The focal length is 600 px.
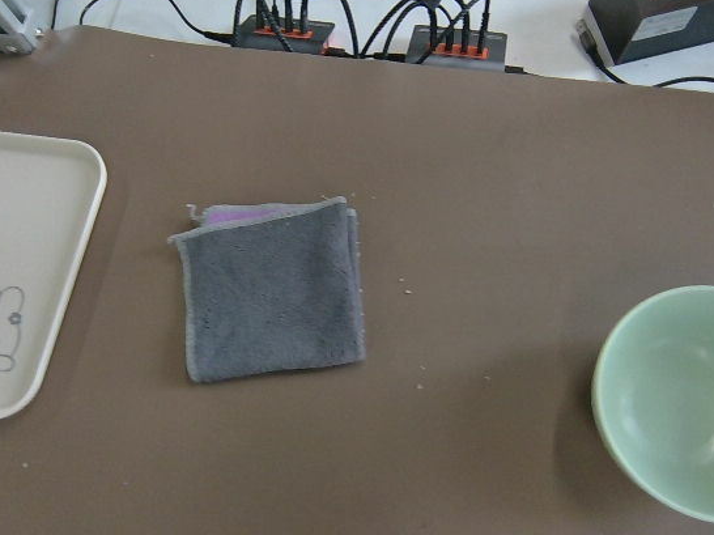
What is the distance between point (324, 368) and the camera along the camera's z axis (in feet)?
1.375

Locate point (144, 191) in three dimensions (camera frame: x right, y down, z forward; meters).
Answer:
(-0.166, -0.059, 0.473)

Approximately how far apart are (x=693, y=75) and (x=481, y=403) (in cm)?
40.6

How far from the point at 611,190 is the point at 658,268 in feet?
0.216

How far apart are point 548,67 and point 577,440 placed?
1.233ft

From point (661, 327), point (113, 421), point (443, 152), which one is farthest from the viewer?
point (443, 152)

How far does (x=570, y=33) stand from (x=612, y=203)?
10.03 inches

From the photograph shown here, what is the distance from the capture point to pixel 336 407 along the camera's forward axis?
41.0cm

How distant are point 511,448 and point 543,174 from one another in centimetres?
20.0

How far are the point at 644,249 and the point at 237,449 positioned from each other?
31.6cm

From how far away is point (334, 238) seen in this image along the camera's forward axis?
0.433 m

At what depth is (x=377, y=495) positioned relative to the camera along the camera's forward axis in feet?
1.279

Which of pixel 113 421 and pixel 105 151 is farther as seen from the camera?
pixel 105 151

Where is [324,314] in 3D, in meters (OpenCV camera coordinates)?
(-0.022, 0.033, 0.418)

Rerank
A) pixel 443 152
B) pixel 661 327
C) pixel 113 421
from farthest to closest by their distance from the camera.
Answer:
pixel 443 152
pixel 113 421
pixel 661 327

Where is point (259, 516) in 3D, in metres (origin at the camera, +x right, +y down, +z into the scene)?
(-0.064, 0.162, 0.390)

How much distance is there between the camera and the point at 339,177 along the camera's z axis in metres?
0.465

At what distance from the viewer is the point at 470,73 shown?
0.487 metres

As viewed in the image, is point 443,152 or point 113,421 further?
point 443,152

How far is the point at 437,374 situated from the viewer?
412mm

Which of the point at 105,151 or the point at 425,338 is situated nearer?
the point at 425,338

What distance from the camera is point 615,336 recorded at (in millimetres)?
356

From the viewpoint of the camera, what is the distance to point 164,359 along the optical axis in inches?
16.86
